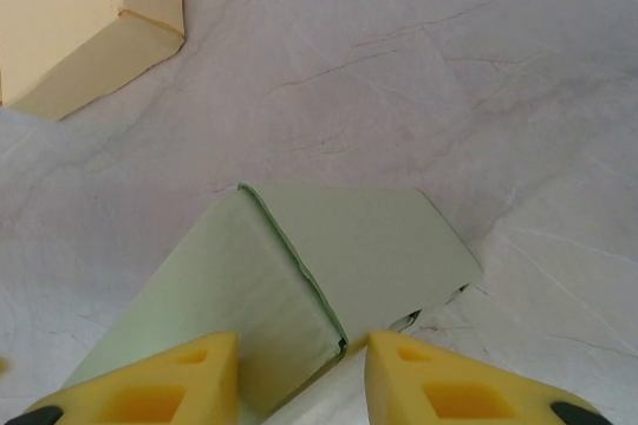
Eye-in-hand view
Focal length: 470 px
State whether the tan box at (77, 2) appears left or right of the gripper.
Left
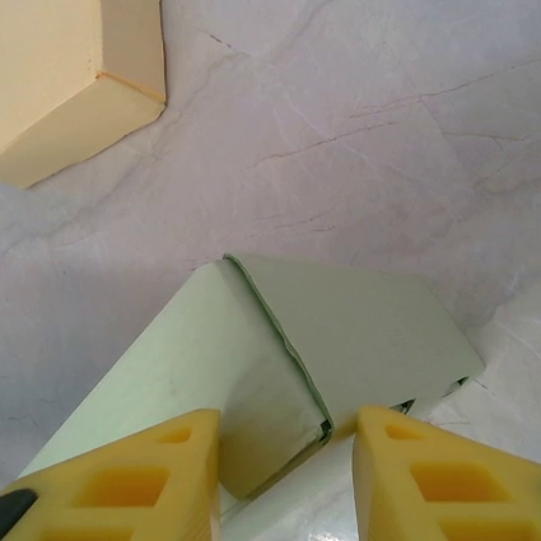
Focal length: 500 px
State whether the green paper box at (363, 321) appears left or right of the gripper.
Right
